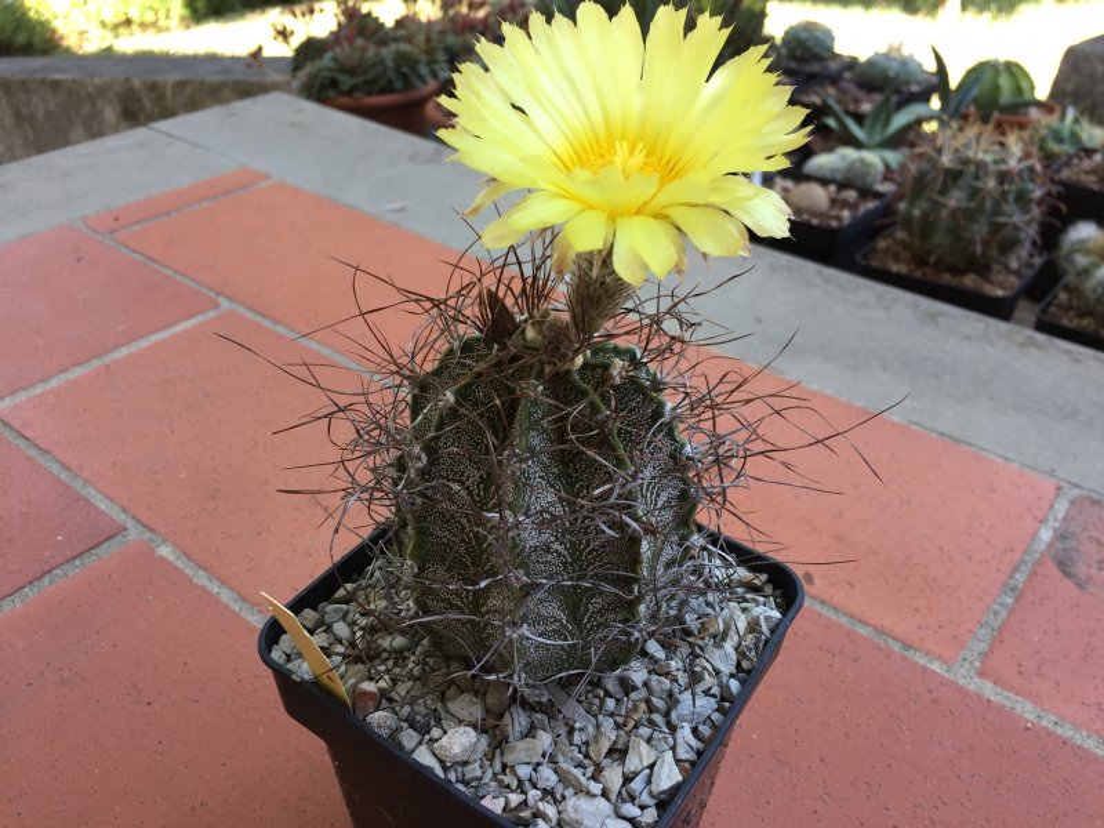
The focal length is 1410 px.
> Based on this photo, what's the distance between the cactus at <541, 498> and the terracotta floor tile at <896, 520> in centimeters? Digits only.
22.7
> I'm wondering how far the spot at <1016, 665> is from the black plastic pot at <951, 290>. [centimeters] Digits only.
32.5
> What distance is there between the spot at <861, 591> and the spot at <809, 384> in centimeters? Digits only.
12.7
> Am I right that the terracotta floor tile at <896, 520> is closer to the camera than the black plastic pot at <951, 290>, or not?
yes
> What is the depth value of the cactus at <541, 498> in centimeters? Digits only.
40.3
